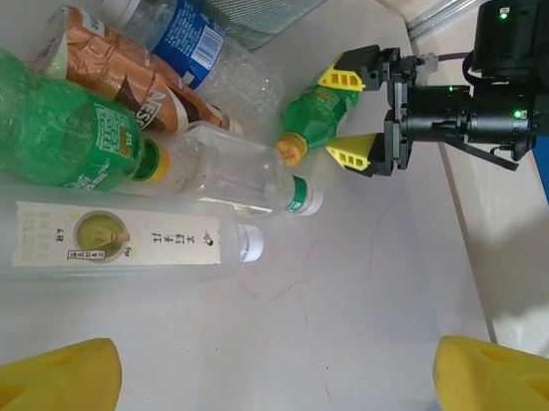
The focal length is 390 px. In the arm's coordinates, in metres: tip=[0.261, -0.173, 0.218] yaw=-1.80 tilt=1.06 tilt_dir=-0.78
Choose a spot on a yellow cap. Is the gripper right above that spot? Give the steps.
Yellow cap: at (292, 145)
Where the gripper would land: (45, 368)
Offset right in the image ≈ 0.168 m
Offset up in the image ≈ 0.200 m
Image right, in the arm's axes = (cos(yaw), sin(yaw)) = (cos(-1.80), sin(-1.80)) = (-0.227, -0.974)
Image up, in the arm's axes = (-sin(yaw), cos(yaw)) = (0.974, -0.227)
Move = offset right × image right + offset up × image up = 0.168 × (-0.227, -0.974) + 0.200 × (0.974, -0.227) = (0.157, -0.209) m
New position = tip + move = (0.261, -0.173) + (0.157, -0.209) = (0.418, -0.382) m
Distance to move = √(0.157² + (-0.209)²) = 0.261 m
Lined up (within 0.02 m)? 0.261 ≥ 0.02, so no
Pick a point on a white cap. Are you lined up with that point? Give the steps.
White cap: at (122, 0)
Where the gripper would land: (45, 368)
Offset right in the image ≈ -0.009 m (measured parallel to the ground, though from here the point appears right of the landing spot)
Offset up in the image ≈ 0.250 m
Image right, in the arm's axes = (cos(yaw), sin(yaw)) = (cos(-1.80), sin(-1.80)) = (-0.227, -0.974)
Image up, in the arm's axes = (-sin(yaw), cos(yaw)) = (0.974, -0.227)
Move = offset right × image right + offset up × image up = -0.009 × (-0.227, -0.974) + 0.250 × (0.974, -0.227) = (0.246, -0.048) m
New position = tip + move = (0.261, -0.173) + (0.246, -0.048) = (0.507, -0.221) m
Distance to move = √(0.246² + (-0.048)²) = 0.251 m
Lined up (within 0.02 m)? 0.251 ≥ 0.02, so no
